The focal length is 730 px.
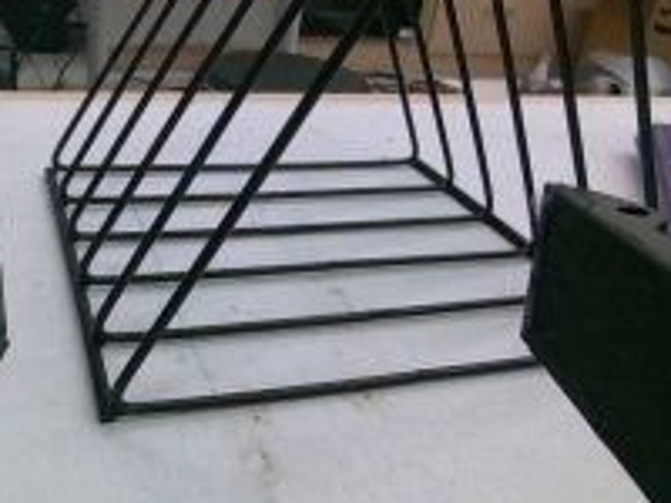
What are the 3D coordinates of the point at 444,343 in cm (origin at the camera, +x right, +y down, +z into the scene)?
(3.4, 3.0, 25.3)

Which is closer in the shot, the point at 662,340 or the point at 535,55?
the point at 662,340

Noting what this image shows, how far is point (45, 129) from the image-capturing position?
0.355 metres

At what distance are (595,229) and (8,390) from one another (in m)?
0.157

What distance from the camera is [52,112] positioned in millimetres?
378

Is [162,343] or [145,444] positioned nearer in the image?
[145,444]

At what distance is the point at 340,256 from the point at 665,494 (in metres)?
0.210

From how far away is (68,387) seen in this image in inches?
7.76

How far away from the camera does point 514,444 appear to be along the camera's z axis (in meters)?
0.217

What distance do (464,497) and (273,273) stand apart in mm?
107

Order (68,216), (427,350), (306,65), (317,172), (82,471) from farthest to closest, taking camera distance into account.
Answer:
(306,65)
(317,172)
(68,216)
(427,350)
(82,471)

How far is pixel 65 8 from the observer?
8.412 feet

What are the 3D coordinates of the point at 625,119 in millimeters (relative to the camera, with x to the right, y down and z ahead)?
(194, -92, 537)

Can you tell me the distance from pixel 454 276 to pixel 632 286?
0.670ft

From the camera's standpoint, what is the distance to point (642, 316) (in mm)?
90

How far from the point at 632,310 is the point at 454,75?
320.6 cm

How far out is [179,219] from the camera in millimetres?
294

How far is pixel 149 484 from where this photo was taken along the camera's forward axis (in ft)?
0.573

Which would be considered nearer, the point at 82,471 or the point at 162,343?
the point at 82,471

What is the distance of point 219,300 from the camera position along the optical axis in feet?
0.818

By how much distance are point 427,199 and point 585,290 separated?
256 millimetres

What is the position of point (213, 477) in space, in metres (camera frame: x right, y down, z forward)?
(-0.031, 0.055, 0.181)

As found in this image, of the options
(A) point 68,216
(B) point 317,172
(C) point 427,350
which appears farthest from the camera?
(B) point 317,172
